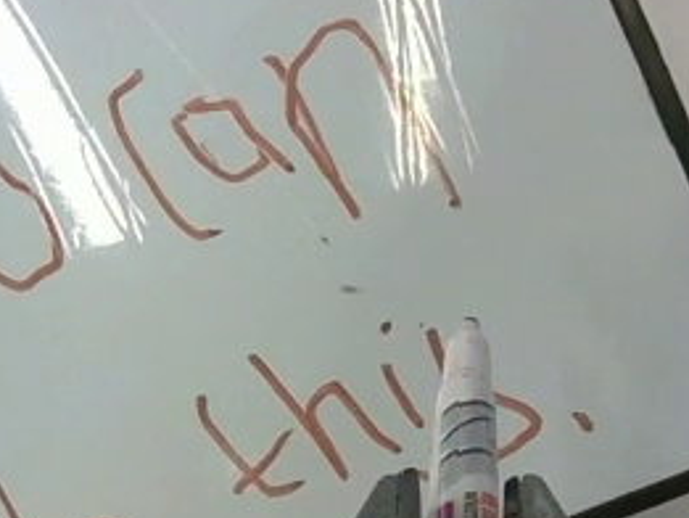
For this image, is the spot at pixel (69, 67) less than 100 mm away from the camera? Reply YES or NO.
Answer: NO.
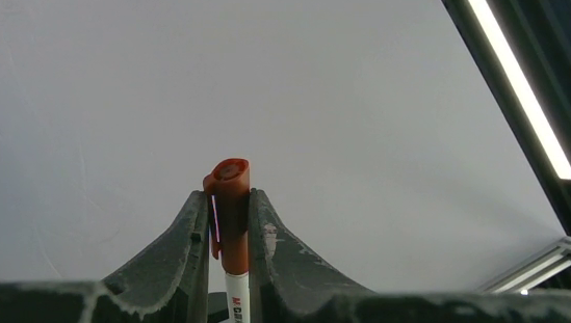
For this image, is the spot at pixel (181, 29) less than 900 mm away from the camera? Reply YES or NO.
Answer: YES.
